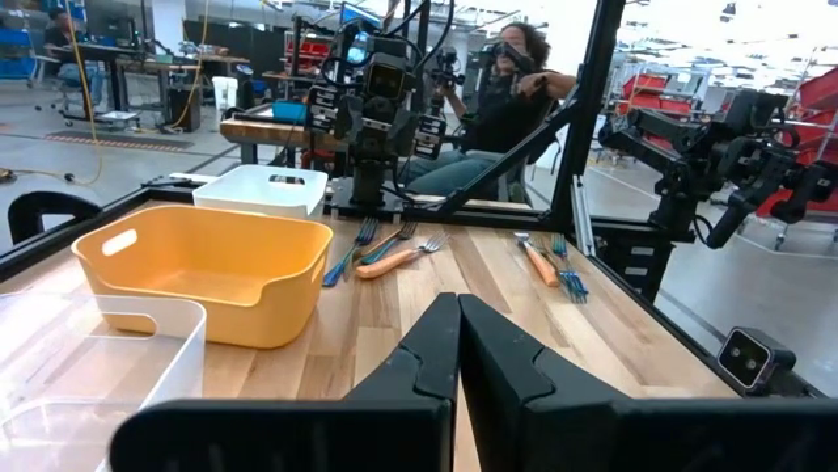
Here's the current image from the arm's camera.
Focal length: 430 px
lateral move to align with the orange bin near (228,260) (cm; positive means right): -23.3
the fork near (371,270) side-to-side offset from the jaws (cm; count right as positive): -7.6
end effector approach distance the orange bin near (228,260) (cm): 35.1
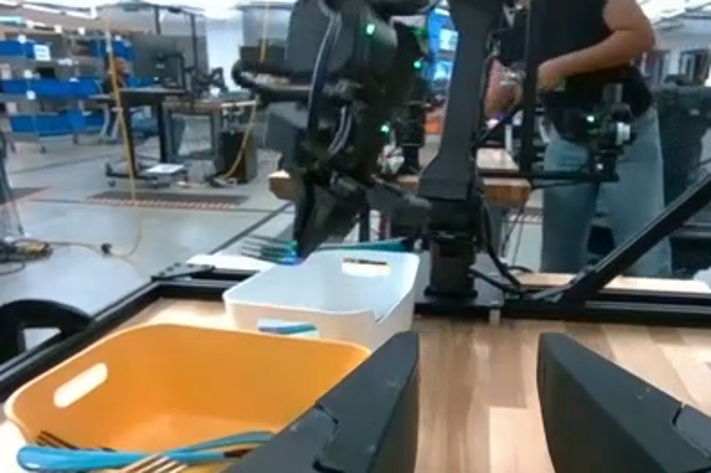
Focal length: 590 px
lateral move to align with the yellow bin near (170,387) (cm; positive means right): -21.9
end effector approach distance the yellow bin (cm): 30.1
